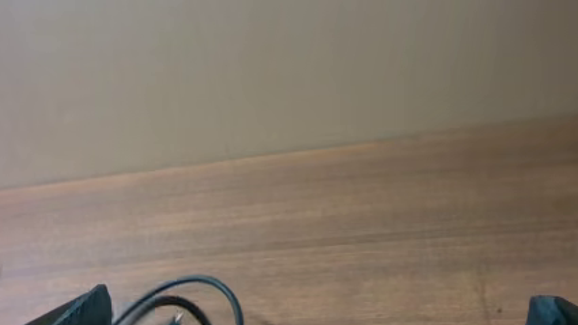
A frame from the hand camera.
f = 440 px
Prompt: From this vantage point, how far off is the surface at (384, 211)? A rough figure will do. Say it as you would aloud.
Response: four hundred sixty-four millimetres

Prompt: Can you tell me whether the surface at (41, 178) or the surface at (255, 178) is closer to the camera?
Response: the surface at (255, 178)

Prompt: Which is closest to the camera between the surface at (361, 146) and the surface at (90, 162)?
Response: the surface at (361, 146)

